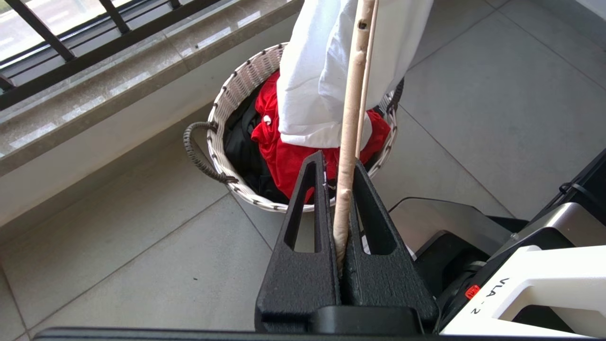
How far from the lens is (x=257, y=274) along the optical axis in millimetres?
855

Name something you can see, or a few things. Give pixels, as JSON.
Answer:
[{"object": "dark cloth", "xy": [241, 147]}]

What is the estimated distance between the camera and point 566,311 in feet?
1.076

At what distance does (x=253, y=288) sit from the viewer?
845 millimetres

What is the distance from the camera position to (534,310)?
0.338 metres
